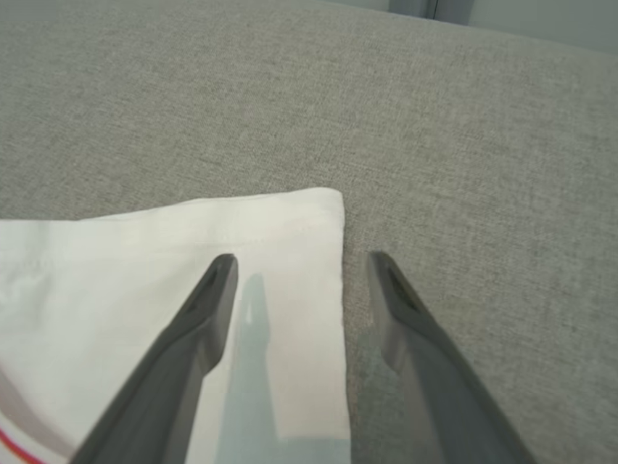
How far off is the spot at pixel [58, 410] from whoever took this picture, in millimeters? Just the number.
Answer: 105
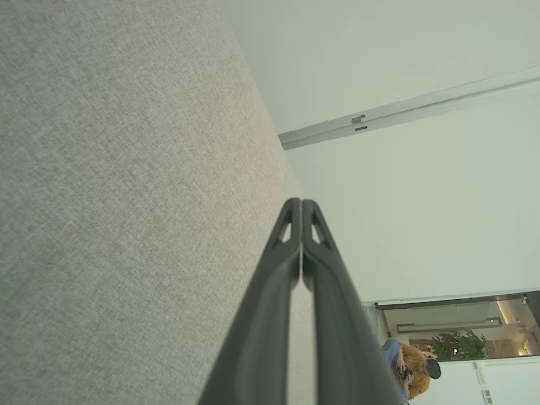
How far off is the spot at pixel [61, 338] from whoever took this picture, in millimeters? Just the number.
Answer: 129
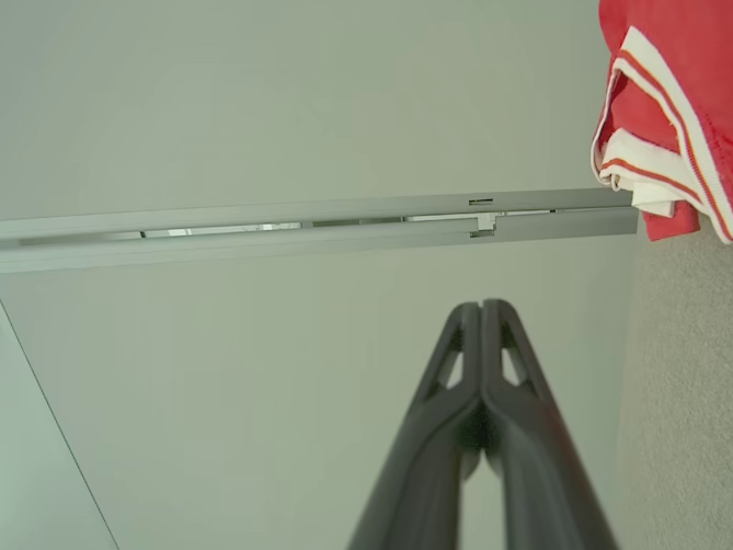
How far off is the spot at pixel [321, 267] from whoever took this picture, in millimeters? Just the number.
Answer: 524
